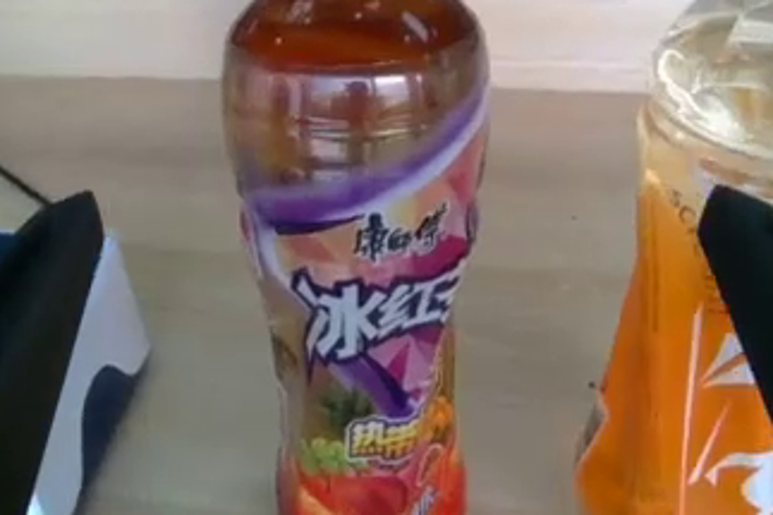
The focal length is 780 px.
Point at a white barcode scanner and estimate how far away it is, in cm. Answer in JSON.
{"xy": [106, 338], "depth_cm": 29.5}
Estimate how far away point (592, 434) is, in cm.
24.7
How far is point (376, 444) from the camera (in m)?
0.212
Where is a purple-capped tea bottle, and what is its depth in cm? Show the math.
Position in the image: (357, 223)
Opposite edges: (240, 209), (477, 209)
Apparent size = 477 - 240 = 237 px
Real size ≈ 5.4 cm
Distance from the camera = focal length × real size / apparent size = 780 × 5.4 / 237 = 17.8 cm
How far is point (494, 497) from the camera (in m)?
0.275
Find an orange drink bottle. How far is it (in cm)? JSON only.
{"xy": [678, 391], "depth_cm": 20.2}
